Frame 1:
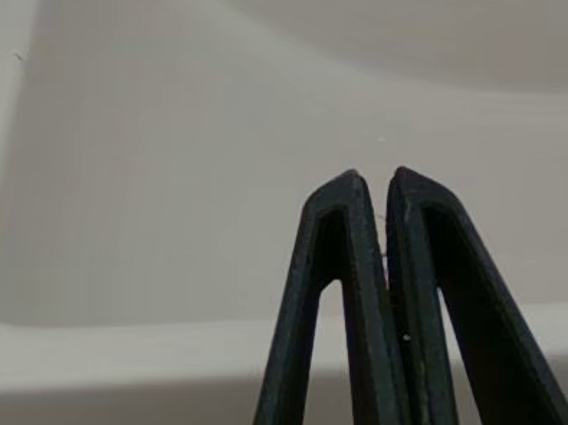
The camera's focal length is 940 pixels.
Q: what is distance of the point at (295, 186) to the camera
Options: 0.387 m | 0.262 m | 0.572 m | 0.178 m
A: 0.387 m
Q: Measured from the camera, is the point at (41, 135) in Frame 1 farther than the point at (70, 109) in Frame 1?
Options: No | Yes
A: No
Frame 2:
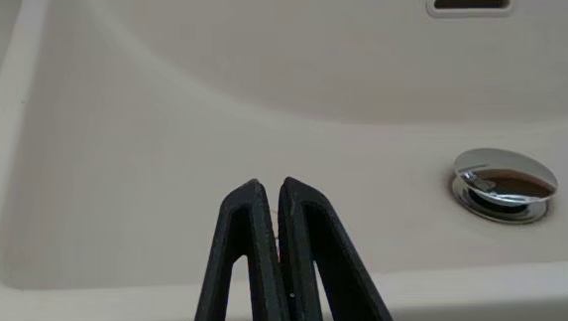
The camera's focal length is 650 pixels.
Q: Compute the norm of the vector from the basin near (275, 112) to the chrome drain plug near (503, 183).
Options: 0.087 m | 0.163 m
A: 0.163 m
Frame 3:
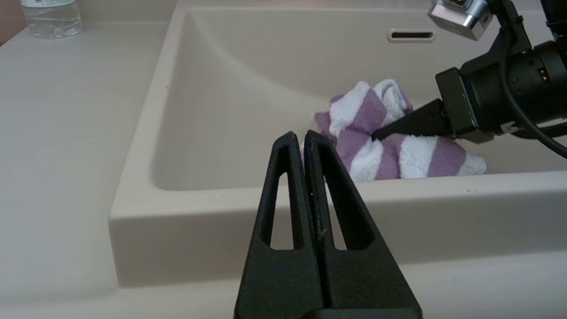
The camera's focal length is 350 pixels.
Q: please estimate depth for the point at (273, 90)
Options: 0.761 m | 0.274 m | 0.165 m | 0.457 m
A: 0.457 m
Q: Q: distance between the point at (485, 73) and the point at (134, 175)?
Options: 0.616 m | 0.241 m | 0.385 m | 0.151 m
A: 0.241 m
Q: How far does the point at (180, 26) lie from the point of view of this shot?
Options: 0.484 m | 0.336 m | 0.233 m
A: 0.336 m
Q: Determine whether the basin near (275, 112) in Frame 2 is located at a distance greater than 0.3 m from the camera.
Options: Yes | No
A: Yes
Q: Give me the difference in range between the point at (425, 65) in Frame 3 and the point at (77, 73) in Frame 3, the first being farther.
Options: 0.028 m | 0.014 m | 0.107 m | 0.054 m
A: 0.107 m
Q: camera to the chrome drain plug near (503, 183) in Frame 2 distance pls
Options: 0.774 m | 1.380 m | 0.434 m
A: 0.434 m
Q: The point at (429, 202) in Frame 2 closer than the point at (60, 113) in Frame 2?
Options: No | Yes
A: No
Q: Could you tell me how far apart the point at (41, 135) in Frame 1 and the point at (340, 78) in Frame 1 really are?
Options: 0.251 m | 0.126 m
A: 0.251 m
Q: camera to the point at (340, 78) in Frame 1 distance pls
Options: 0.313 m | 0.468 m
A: 0.468 m
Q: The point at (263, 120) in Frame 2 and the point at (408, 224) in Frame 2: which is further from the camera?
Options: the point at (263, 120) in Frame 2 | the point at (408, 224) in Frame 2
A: the point at (263, 120) in Frame 2
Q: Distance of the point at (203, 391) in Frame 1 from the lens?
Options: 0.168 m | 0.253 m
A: 0.168 m
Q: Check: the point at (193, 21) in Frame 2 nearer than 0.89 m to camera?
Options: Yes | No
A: Yes
